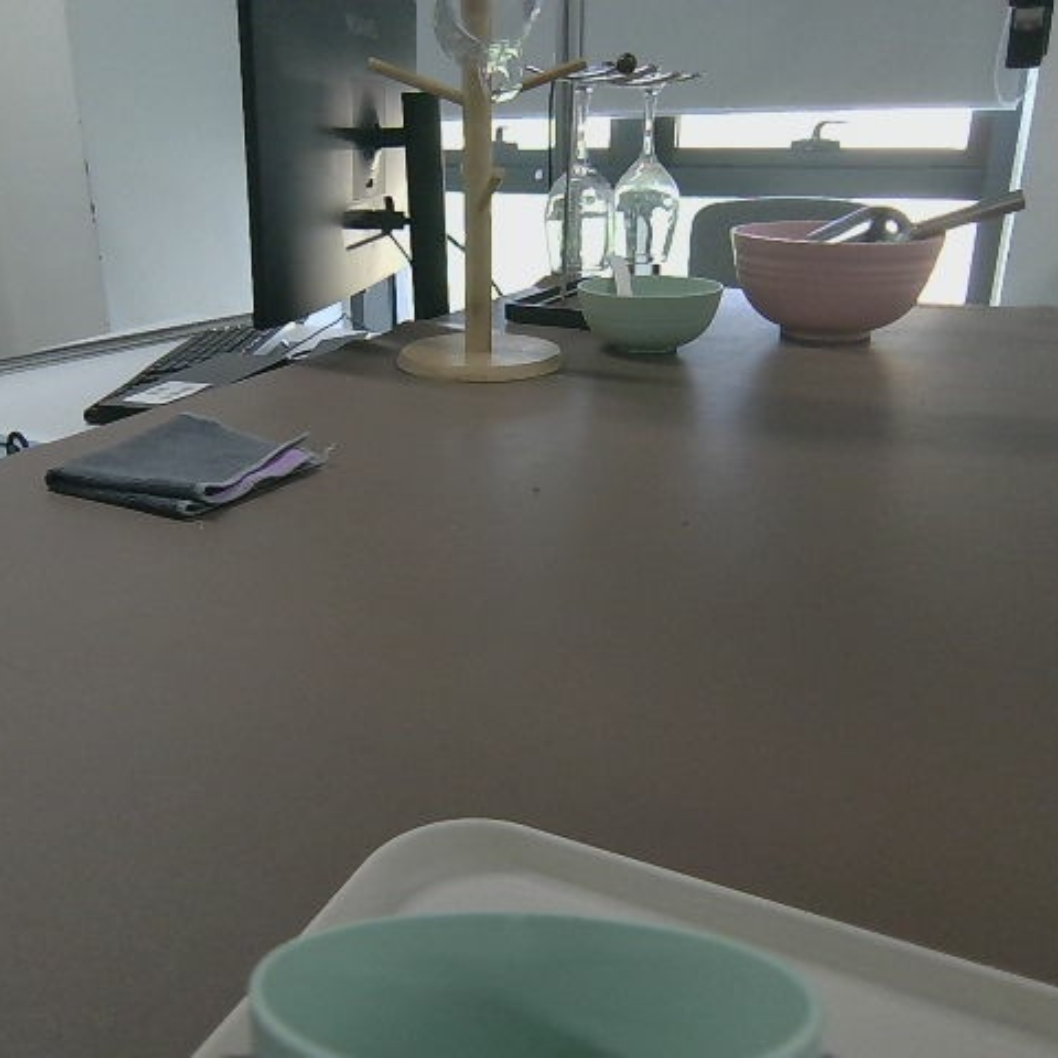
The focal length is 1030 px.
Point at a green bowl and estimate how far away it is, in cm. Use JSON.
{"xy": [439, 986], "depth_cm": 22.4}
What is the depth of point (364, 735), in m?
0.370
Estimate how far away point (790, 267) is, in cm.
93.3
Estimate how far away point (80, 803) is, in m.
0.336
